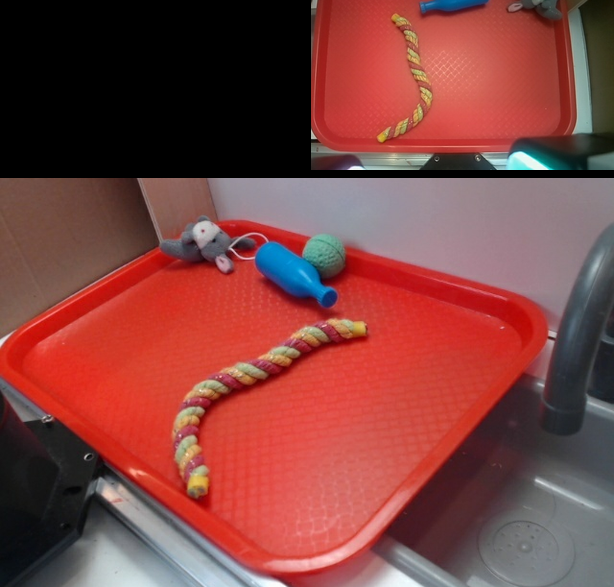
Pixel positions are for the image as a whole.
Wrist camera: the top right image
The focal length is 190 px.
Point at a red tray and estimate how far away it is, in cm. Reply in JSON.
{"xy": [323, 46], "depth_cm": 29.0}
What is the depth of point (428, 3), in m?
0.29
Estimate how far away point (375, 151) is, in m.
0.28
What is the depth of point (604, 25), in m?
0.27
